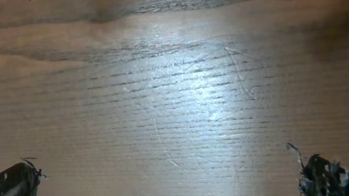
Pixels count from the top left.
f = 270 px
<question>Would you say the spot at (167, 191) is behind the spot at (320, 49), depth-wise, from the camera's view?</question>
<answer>Yes</answer>
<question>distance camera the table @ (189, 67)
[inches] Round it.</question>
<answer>5</answer>
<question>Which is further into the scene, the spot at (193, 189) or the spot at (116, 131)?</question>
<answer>spot at (193, 189)</answer>
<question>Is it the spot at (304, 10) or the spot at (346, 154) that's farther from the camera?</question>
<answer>spot at (346, 154)</answer>
